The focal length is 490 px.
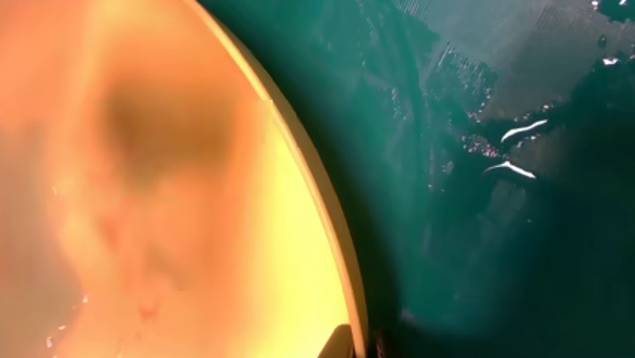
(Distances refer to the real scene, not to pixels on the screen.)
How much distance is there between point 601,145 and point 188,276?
10.0 cm

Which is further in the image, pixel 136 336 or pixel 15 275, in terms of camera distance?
pixel 15 275

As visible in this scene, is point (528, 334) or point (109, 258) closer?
point (528, 334)

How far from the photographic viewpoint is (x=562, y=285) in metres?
0.083

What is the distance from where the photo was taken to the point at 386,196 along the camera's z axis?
0.320 feet

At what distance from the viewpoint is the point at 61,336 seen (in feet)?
0.523

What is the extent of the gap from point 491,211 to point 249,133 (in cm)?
5.5

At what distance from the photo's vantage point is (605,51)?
0.244ft

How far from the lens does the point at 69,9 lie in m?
0.133

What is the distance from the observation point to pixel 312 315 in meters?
0.109

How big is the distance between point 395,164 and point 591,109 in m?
0.037

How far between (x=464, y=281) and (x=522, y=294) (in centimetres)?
1.1

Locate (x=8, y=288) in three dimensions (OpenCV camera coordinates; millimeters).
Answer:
(-101, 36, 169)

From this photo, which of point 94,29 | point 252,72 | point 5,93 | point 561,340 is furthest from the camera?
point 5,93

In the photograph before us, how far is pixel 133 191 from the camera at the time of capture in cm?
13.4

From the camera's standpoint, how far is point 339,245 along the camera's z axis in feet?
0.328

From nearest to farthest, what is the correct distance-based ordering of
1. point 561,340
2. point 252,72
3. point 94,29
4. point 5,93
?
point 561,340 < point 252,72 < point 94,29 < point 5,93

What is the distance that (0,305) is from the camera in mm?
172

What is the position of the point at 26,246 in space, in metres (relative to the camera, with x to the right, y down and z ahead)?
(-0.092, 0.021, 0.162)

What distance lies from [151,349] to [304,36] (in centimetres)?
9.7

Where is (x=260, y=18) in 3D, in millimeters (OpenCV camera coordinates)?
(-12, -35, 108)

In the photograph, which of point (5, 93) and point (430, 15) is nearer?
point (430, 15)

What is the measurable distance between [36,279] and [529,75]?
0.516ft
